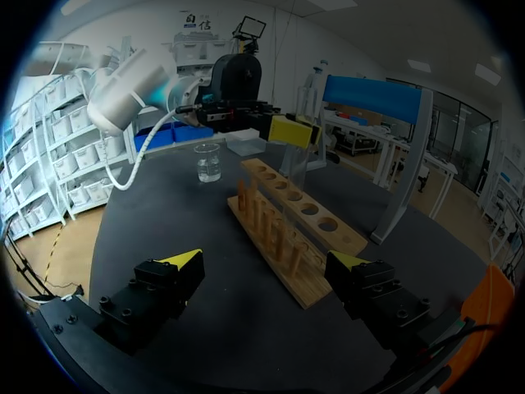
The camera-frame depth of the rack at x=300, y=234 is 25.6 cm.
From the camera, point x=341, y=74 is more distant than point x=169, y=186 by 245.3 cm.
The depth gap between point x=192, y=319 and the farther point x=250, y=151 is 43.5 cm.
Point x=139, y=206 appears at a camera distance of 31.7 cm.
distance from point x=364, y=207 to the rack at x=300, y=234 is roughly 18.8 cm
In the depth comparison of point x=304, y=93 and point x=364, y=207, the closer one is point x=304, y=93.
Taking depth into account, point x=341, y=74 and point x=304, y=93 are 396.5 cm apart.
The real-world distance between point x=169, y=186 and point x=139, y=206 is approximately 10.0 cm.
